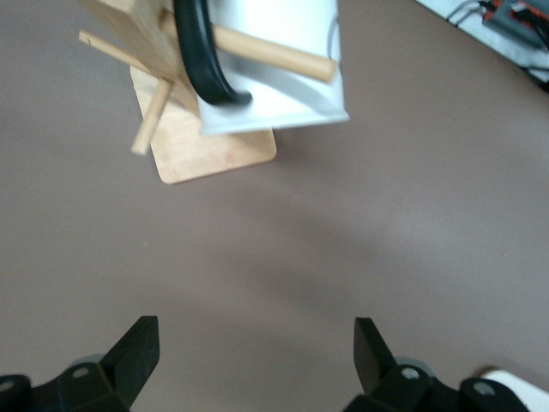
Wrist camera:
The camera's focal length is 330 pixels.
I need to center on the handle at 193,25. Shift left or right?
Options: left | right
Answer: left
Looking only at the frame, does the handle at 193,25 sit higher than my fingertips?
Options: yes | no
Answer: yes
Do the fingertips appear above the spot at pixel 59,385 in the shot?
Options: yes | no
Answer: yes
